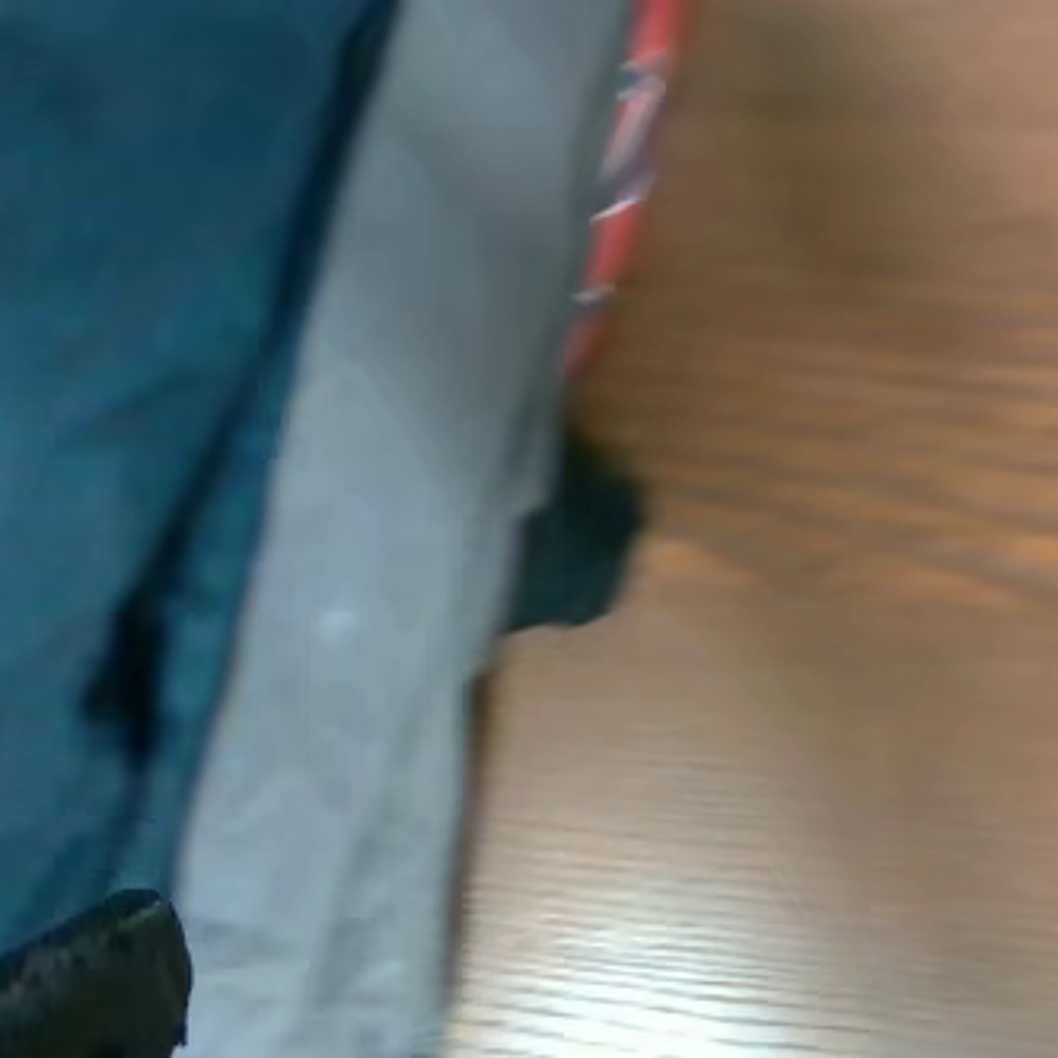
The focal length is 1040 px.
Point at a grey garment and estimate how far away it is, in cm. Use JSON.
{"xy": [415, 466], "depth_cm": 26.3}
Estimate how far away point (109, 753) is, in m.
0.238
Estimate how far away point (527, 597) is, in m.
0.288
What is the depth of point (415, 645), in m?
0.260
